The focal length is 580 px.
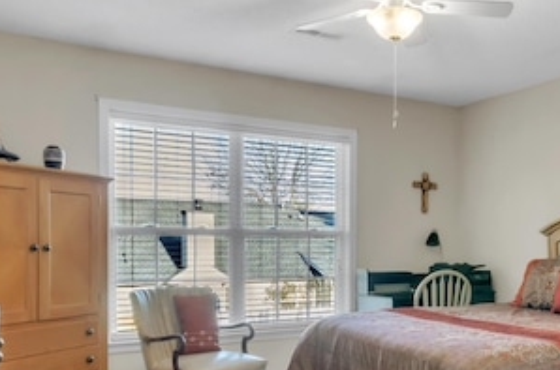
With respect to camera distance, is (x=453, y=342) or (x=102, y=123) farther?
(x=102, y=123)

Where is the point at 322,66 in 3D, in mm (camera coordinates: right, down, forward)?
(341, -861, 4460)

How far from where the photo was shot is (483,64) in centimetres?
419

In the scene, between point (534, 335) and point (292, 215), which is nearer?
point (534, 335)

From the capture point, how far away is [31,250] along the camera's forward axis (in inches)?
138

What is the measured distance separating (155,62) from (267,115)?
0.87 meters

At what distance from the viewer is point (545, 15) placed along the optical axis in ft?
10.7

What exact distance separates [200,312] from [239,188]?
1.10m

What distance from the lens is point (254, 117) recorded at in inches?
186

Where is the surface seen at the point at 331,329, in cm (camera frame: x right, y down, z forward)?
(29, 80, 315)

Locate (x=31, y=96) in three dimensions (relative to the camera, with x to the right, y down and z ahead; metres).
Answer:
(-1.53, -0.53, 4.15)

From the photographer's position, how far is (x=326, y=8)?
342 centimetres

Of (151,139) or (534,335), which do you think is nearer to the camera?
(534,335)

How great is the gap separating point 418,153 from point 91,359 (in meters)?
3.19

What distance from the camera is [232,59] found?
4422 millimetres

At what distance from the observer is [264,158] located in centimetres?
481

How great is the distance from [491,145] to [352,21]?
7.17 feet

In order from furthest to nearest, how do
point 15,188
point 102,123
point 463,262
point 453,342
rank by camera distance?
point 463,262
point 102,123
point 15,188
point 453,342

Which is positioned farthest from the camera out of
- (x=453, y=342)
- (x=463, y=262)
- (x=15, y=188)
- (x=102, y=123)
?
(x=463, y=262)

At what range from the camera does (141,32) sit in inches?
157

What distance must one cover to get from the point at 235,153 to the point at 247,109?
0.34 metres

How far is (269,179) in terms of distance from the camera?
4817mm

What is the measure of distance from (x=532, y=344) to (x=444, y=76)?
276 cm
